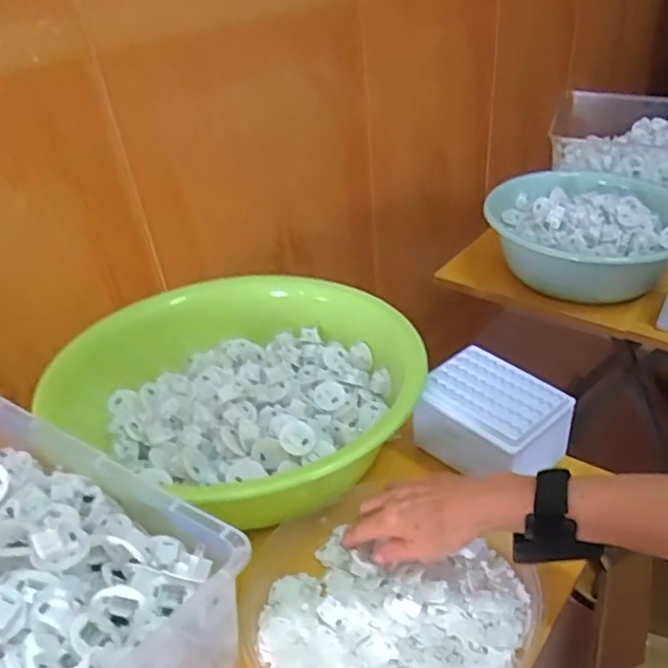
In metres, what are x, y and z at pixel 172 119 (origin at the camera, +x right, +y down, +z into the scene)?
(-0.180, -0.242, 0.851)

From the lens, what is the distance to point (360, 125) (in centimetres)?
116.1

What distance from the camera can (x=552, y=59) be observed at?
5.883ft

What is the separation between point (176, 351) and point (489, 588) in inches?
16.81

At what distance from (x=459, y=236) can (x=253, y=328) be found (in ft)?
3.362

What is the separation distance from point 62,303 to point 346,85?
1.871 ft

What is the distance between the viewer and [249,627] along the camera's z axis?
0.484 meters

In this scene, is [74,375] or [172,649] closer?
[172,649]

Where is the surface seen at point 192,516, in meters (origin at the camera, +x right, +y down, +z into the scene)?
(-0.091, 0.122, 0.425)

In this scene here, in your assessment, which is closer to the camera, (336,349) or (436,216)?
(336,349)

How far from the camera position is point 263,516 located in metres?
0.571

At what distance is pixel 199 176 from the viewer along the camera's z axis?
939 millimetres

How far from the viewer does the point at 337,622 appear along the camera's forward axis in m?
0.461

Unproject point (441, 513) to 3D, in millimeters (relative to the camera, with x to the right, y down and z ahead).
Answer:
(80, 134, 455)

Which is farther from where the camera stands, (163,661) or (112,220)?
(112,220)

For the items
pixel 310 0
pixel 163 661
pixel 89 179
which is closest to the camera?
pixel 163 661

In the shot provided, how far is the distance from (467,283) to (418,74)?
1.479 ft

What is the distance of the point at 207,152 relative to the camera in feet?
3.063

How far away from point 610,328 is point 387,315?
13.24 inches

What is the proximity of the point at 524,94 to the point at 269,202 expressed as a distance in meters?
1.088

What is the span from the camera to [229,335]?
0.757 meters

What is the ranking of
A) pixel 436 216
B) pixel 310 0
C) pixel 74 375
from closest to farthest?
pixel 74 375
pixel 310 0
pixel 436 216

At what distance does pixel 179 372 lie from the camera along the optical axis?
74.1cm
